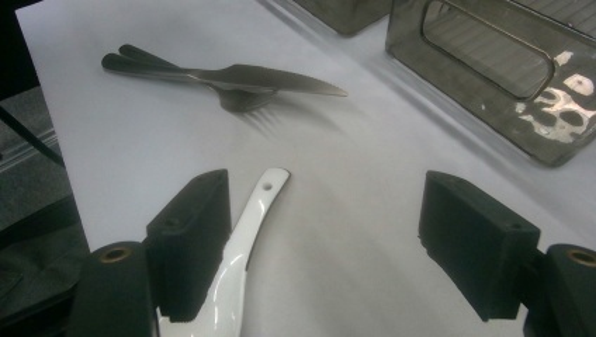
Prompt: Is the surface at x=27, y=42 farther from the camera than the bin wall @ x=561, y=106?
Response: Yes

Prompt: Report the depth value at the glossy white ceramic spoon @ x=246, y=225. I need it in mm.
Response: Roughly 171 mm

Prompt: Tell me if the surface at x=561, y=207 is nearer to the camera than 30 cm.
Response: Yes

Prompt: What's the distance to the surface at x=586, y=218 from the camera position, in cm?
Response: Roughly 16.7 cm

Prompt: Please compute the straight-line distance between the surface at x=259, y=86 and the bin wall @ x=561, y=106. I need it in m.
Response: Roughly 0.177 m

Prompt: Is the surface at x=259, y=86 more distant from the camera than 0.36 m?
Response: No

